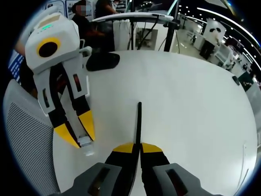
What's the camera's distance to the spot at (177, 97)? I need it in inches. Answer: about 6.8 in
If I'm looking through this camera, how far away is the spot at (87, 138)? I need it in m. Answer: about 0.109 m
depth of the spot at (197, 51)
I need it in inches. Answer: about 91.3 in
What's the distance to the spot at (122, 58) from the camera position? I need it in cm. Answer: about 24.3 cm
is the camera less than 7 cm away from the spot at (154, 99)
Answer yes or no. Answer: no
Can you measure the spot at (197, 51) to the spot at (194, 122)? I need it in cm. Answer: about 383.4 cm
